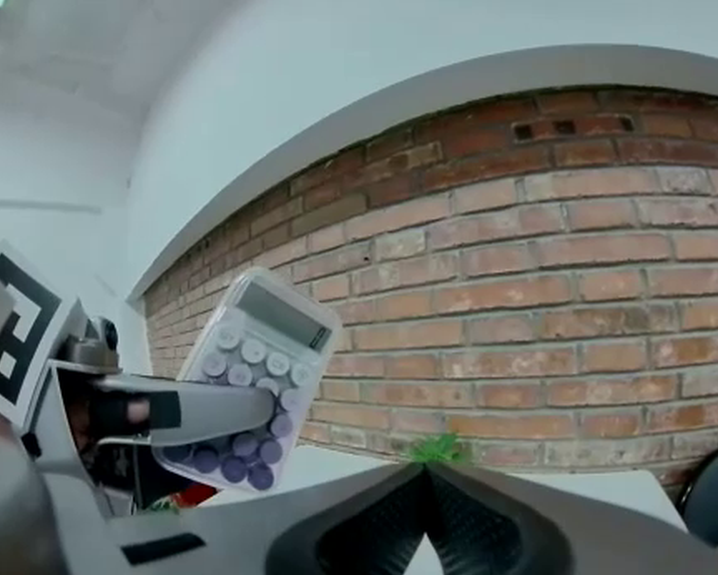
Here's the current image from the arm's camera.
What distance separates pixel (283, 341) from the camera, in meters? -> About 0.179 meters
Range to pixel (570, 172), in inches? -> About 12.2 inches
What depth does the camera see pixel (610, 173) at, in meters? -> About 0.271 meters
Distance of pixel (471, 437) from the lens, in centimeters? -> About 36.3 centimeters
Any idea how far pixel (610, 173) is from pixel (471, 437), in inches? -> About 20.6 inches
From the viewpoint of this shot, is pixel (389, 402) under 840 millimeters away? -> Yes
